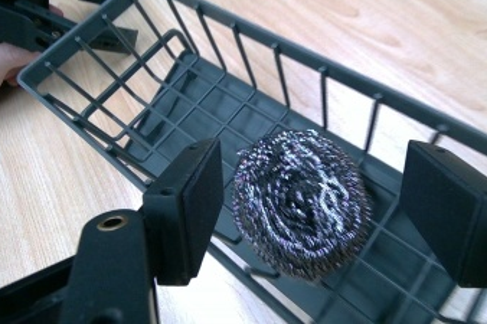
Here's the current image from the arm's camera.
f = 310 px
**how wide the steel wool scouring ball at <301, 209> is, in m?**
0.054 m.

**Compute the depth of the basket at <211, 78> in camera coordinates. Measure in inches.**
8.7 in.

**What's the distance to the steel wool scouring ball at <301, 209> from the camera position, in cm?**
12.2 cm.

